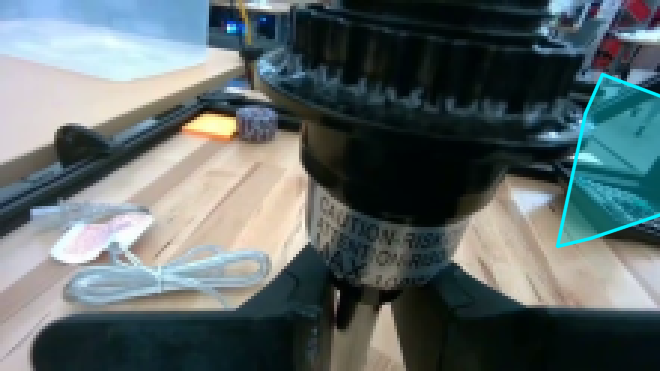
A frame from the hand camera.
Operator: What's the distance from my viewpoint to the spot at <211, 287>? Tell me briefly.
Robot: Around 9.0 inches.
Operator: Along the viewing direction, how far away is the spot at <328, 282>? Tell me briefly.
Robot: Estimated at 2.8 inches.
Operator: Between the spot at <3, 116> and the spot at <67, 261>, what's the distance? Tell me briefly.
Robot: They're about 8.5 inches apart.
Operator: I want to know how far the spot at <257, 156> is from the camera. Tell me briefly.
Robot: The camera is 15.4 inches from the spot at <257, 156>.
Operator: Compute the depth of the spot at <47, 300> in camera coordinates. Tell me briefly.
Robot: Maybe 8.1 inches.
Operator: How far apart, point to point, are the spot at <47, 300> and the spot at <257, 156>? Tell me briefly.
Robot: Estimated: 9.1 inches.
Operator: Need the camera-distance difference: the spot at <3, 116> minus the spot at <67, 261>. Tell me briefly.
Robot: Around 4.0 inches deeper.
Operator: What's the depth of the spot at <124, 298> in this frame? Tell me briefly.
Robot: Depth: 8.4 inches.
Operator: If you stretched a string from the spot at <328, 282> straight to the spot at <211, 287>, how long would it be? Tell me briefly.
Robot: Straight line: 7.2 inches.
